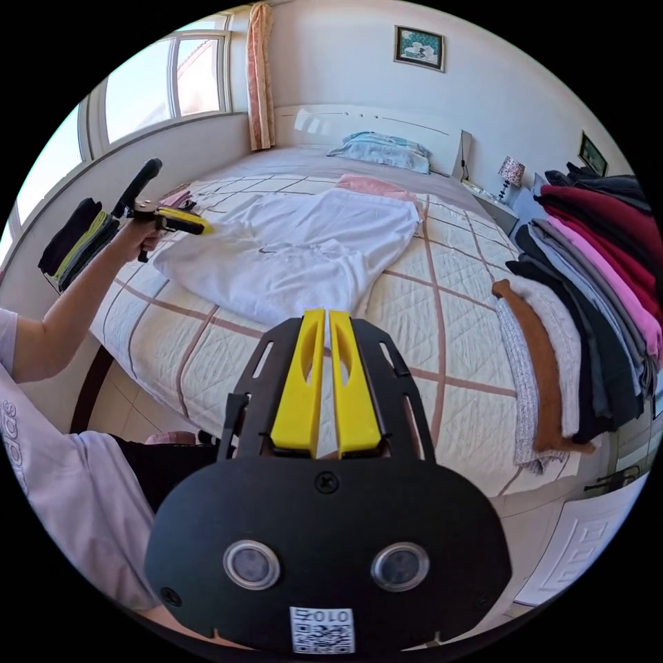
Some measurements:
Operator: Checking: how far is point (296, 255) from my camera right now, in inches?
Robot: approx. 14.8 in
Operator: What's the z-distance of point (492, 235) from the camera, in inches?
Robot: approx. 21.3 in
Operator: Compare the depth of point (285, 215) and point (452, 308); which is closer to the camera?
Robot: point (452, 308)
